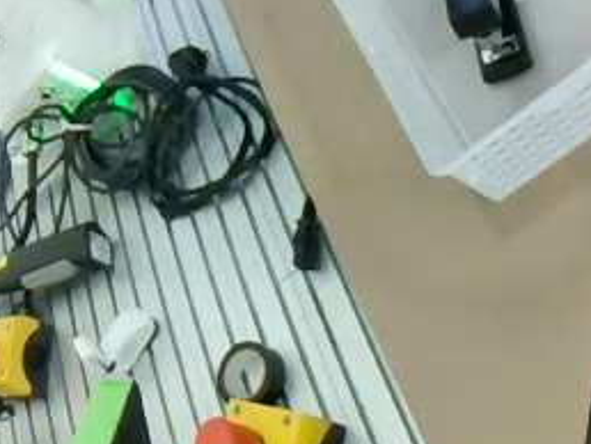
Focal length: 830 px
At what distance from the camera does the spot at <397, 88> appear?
approximately 0.461 m

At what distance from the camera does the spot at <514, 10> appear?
approximately 0.497 m

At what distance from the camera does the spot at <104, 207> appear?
approximately 0.894 m

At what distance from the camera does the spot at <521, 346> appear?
approximately 0.438 m

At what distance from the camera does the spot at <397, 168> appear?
approximately 0.527 m

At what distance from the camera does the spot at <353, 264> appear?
approximately 0.521 m

